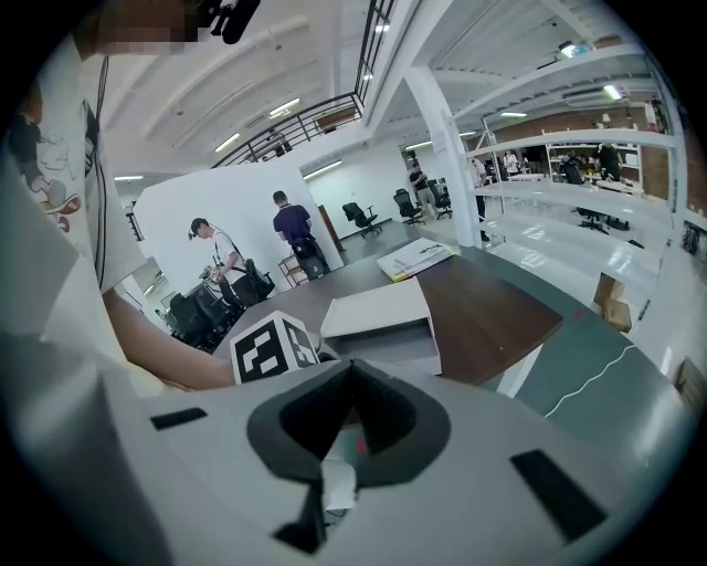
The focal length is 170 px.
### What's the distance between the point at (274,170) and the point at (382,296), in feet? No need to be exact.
10

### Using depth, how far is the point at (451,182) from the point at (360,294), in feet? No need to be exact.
7

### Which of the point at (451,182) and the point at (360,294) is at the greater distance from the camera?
point at (451,182)

